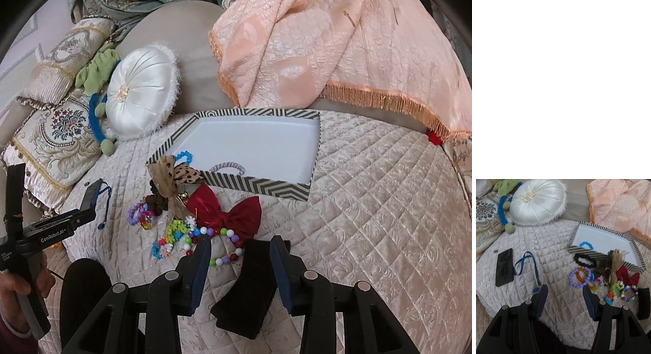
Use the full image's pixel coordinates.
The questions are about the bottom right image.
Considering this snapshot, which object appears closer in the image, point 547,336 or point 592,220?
point 547,336

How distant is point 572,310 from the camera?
0.176 metres

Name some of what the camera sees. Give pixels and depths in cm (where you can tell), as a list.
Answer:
- blue bead bracelet (586, 245)
- embroidered pillow (478, 219)
- multicolour bead bracelet (628, 293)
- purple bead bracelet (578, 278)
- black scrunchie (584, 260): 27.0 cm
- red bow (627, 278): 20.2 cm

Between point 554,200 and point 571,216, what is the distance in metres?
0.205

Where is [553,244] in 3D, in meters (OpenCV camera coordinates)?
(-0.041, -0.085, 0.320)

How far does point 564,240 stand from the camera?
340 mm

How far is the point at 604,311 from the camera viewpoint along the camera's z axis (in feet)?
0.202

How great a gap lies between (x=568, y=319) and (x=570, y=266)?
15.3cm

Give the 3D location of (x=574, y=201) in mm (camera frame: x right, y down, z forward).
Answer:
(72, -428, 424)

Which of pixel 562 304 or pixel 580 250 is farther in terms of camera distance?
pixel 580 250

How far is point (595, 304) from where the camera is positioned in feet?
0.246

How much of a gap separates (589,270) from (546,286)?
0.478ft

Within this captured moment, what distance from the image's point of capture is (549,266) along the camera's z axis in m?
0.252

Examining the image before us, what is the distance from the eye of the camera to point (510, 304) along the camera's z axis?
0.183 metres

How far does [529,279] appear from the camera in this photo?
22.2 centimetres

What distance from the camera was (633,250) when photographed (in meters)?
0.320

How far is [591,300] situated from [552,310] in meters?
0.130

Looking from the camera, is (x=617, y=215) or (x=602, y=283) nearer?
(x=602, y=283)
